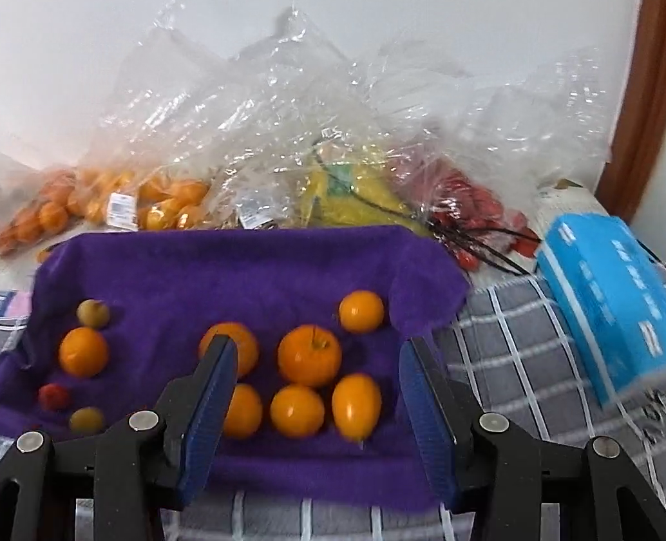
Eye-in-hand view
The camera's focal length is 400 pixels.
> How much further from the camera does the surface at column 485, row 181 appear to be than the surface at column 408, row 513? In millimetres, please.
171 millimetres
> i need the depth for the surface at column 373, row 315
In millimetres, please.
294 millimetres
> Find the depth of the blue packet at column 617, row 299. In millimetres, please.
237 millimetres
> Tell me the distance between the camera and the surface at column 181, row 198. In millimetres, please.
389 millimetres
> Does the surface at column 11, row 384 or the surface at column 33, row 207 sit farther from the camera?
The surface at column 33, row 207
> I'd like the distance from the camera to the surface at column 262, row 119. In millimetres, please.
361 millimetres
